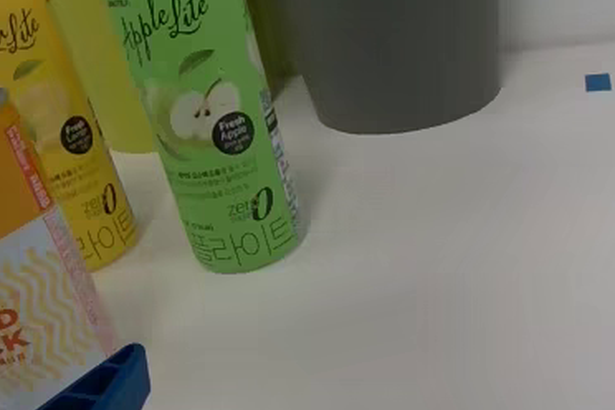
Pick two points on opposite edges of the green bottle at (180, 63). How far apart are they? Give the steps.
True size: about 6.0 cm
Edge pixels: (133, 77), (257, 43)
Apparent size = sqrt((257 - 133)^2 + (77 - 43)^2) = 129 px
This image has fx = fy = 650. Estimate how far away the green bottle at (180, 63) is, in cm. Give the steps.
Distance from the camera = focal length * true size / apparent size = 650 * 6.0 / 129 = 30.2 cm
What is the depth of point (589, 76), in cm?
52.2
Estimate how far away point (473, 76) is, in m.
0.484
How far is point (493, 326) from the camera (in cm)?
27.6
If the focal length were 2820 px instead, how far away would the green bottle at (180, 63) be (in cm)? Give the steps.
Distance from the camera = focal length * true size / apparent size = 2820 * 6.0 / 129 = 131.2 cm
